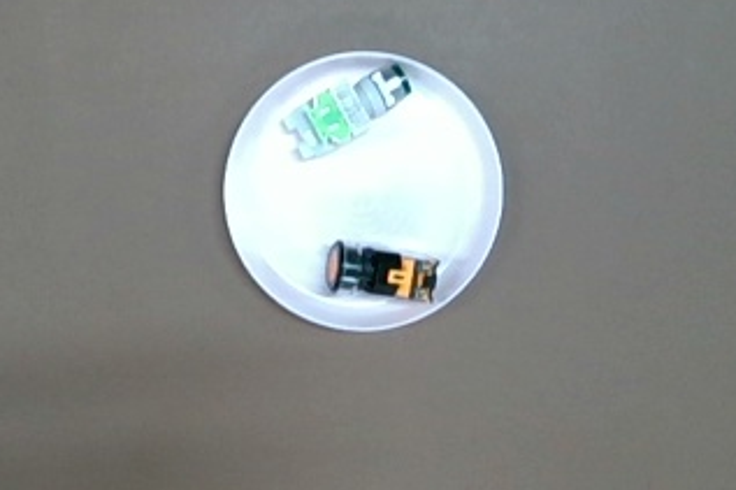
Input: Compared to 20 in, is the plate @ (x=414, y=189) wider?
Output: Nope
